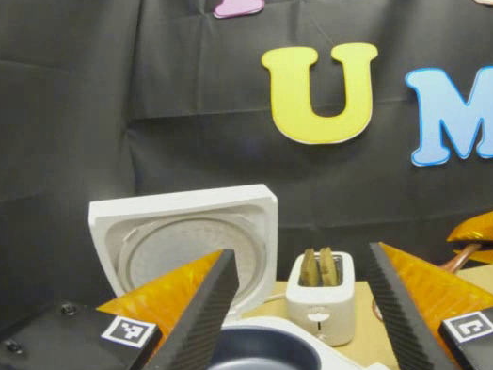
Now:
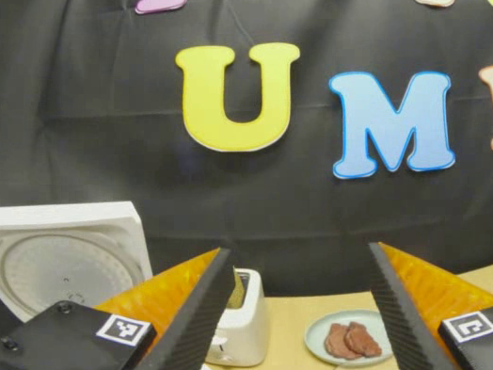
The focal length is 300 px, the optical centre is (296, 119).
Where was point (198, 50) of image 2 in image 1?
[283, 51]
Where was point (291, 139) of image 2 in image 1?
[372, 131]
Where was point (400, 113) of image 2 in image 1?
[469, 105]
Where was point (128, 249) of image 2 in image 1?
[261, 229]
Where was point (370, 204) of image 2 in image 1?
[445, 190]
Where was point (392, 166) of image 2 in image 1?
[464, 153]
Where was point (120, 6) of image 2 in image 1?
[197, 10]
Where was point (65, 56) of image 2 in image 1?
[144, 60]
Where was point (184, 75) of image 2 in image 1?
[271, 75]
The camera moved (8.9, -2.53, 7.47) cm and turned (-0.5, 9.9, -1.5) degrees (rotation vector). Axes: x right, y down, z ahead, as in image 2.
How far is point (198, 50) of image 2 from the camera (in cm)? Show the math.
Same point in image 1: (283, 51)
Lens distortion: too large to triangulate
Depth by eye ≈ 81.2 cm
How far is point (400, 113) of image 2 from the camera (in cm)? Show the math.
Same point in image 1: (469, 105)
Lens distortion: too large to triangulate
Depth by eye ≈ 79.2 cm
